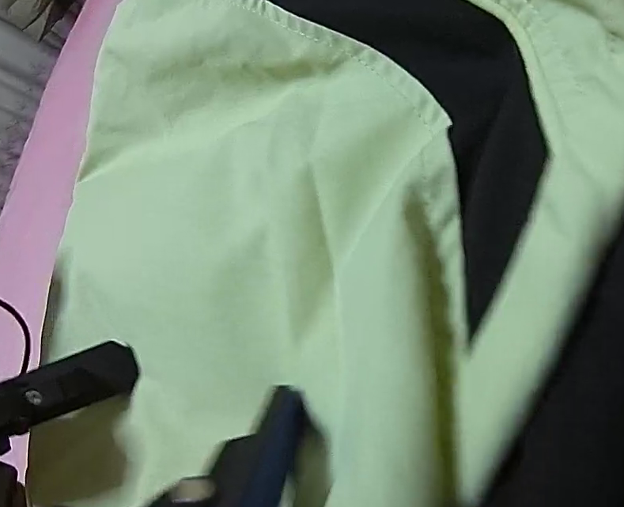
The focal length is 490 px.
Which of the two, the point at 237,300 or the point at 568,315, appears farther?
the point at 237,300

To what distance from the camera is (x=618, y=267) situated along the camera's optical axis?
6.8 cm

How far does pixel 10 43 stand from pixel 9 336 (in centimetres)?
179.8

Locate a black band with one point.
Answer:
[474, 59]

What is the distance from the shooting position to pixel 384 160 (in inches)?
4.33

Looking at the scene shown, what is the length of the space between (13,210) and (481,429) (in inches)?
36.38

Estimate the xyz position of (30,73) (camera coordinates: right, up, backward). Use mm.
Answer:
(-1244, 760, -1731)

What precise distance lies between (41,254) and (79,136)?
0.14m

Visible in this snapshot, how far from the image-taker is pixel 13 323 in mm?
490

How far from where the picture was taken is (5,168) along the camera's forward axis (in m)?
1.69

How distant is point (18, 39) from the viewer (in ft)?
5.50

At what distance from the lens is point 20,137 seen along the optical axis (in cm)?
172.8

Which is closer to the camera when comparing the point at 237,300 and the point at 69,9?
the point at 237,300

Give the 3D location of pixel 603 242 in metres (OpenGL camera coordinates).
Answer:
(0.048, 0.002, -0.070)

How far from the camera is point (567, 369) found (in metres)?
0.07

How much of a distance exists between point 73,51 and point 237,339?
1.05 m

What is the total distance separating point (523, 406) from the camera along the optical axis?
0.227 ft
